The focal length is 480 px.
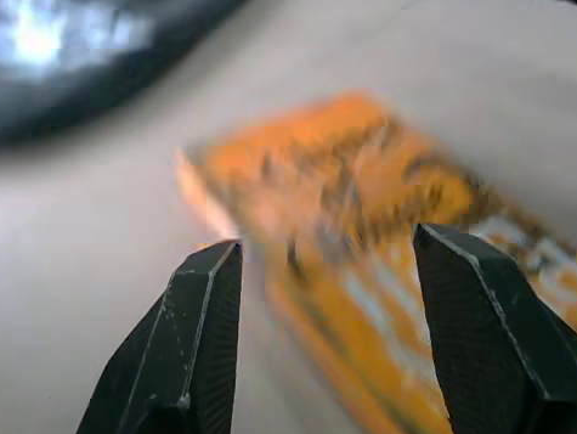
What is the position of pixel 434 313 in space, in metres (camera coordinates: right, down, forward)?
(0.028, 0.019, 0.093)

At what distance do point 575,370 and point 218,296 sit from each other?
0.052m

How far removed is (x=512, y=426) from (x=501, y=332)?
0.012m

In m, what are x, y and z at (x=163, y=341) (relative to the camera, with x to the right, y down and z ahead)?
(-0.018, 0.018, 0.067)

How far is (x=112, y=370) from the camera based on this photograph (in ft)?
0.211

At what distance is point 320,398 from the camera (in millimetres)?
185

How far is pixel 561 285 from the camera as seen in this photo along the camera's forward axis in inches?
8.49

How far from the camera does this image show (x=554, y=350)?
62 mm

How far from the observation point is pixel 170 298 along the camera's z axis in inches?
2.91

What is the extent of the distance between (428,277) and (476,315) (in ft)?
0.078

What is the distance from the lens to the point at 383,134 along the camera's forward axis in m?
0.294

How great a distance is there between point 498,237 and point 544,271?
26mm

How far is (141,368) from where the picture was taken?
6.4 centimetres

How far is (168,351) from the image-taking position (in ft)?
0.214

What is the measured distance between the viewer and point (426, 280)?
98 mm

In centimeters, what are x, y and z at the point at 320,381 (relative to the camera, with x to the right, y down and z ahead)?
(1.3, 6.6, 19.2)
